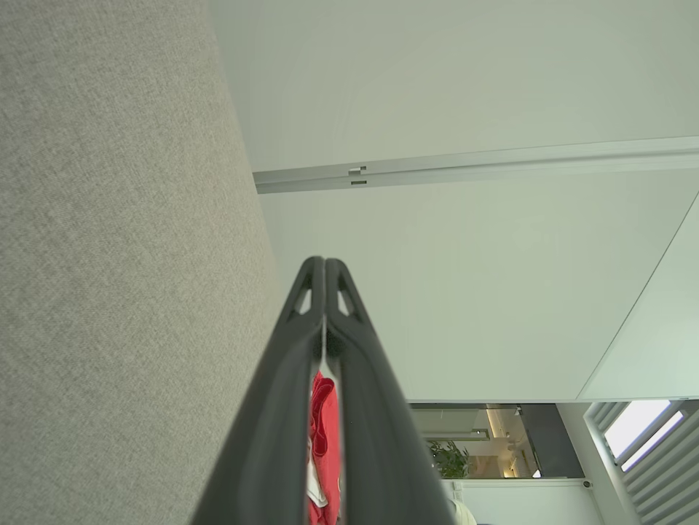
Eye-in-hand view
How far back from point x=68, y=312 is point x=600, y=386 along the optical axis?
Something like 113.3 centimetres.
How far back from point x=232, y=182 is point x=418, y=361 along the optical axis?
Something like 90.3 centimetres.
How far back from point x=365, y=36 is point x=599, y=354 along the optical axis?
Something like 56.7 centimetres.
